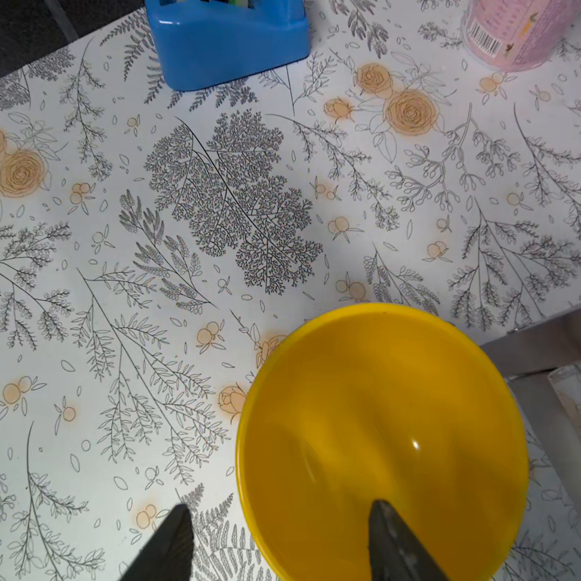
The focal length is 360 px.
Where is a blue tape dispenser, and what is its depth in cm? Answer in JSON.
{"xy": [217, 40], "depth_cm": 25.8}
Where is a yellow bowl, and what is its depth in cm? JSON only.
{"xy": [439, 428], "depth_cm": 16.2}
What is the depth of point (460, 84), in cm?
27.9
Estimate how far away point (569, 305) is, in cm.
23.5
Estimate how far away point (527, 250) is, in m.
0.245
